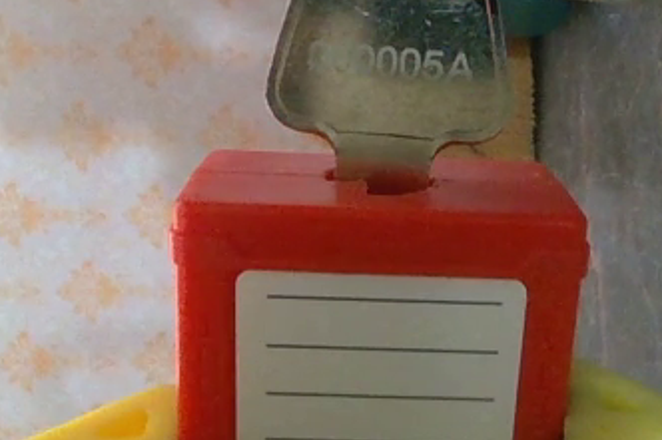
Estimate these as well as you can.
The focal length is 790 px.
In the wrist camera image, does the gripper need to move up or down to point straight at the red plastic padlock at (381, 327)? Nudge it up.
What move do the gripper fingers need, in their own frame, to reach the silver metal key at (389, 74)? Travel 0.1 in to the right, 1.7 in up and 0.1 in forward.
Along the viewing direction, how far away is the red plastic padlock at (381, 327)? Approximately 2.8 in.
